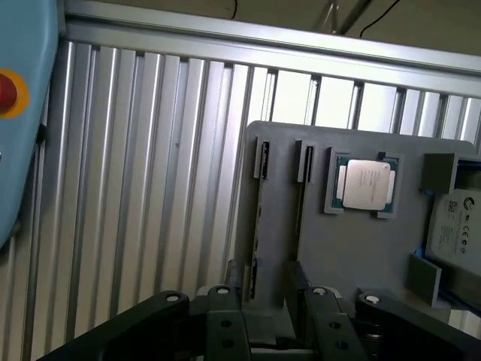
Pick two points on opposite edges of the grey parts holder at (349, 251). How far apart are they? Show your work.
Real size ≈ 17.2 cm
Edges: (239, 212), (425, 229)
Apparent size = √((425 − 239)² + (229 − 212)²) = 187 px
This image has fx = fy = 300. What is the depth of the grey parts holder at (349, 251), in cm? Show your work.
Depth = focal length × real size ÷ apparent size = 300 × 17.2 ÷ 187 = 27.6 cm
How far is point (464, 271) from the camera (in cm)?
22.1
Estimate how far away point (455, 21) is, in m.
1.092
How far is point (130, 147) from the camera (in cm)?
27.3
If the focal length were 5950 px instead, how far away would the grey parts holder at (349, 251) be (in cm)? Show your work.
Depth = focal length × real size ÷ apparent size = 5950 × 17.2 ÷ 187 = 547.3 cm
